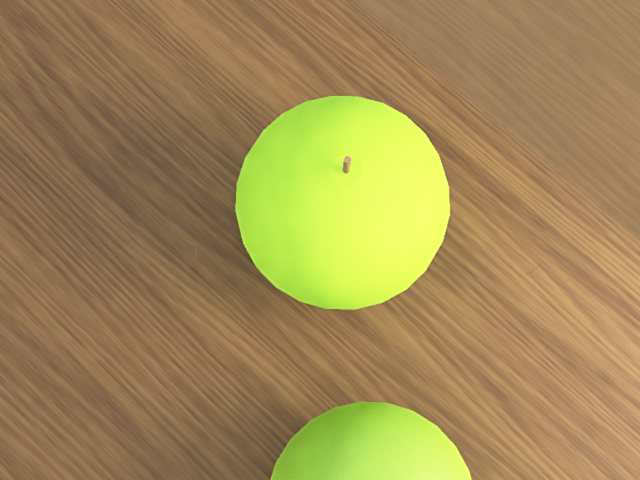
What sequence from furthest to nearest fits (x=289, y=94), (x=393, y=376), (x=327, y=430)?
(x=289, y=94), (x=393, y=376), (x=327, y=430)

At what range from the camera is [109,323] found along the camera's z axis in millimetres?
347

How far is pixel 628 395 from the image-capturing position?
0.342 m

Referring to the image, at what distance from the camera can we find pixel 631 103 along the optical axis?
103.3 centimetres

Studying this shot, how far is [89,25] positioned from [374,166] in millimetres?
165

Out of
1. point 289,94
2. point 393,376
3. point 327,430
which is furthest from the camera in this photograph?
point 289,94

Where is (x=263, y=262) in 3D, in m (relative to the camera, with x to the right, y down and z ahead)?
(-0.020, 0.008, 0.307)

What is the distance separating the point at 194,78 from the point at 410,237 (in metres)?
0.136

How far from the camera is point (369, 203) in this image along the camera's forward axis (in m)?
0.287

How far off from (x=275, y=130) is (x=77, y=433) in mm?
141

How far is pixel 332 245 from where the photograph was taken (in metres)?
0.288

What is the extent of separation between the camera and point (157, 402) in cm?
33.9

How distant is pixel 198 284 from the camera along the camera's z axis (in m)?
0.352

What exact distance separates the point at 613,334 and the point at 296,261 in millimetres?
140

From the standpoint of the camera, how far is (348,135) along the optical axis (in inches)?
11.54

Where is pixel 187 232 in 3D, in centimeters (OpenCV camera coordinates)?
(-5.4, -0.3, 35.7)

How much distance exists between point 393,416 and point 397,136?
9.4cm

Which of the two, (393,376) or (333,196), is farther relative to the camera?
(393,376)

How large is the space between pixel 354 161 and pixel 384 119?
22mm

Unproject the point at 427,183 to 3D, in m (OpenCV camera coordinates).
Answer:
(0.037, -0.019, 0.298)

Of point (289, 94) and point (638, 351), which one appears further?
point (289, 94)

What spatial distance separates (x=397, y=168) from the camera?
292 millimetres
